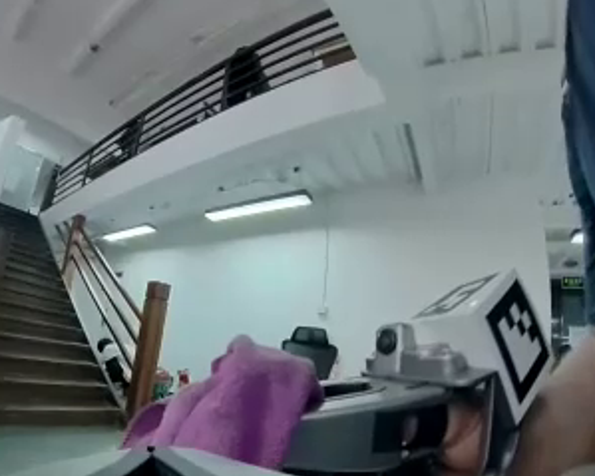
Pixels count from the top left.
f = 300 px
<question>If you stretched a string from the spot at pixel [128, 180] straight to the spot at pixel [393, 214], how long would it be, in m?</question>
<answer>approximately 2.741 m</answer>
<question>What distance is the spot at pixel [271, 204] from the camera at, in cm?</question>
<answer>approximately 294.3 cm</answer>
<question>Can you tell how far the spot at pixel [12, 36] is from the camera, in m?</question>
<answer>approximately 3.957 m</answer>
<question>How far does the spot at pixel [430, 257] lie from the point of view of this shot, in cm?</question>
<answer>approximately 284.8 cm</answer>
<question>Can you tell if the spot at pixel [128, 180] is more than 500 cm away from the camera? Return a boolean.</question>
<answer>false</answer>
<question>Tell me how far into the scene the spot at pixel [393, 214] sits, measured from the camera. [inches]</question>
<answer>approximately 122.9 in</answer>
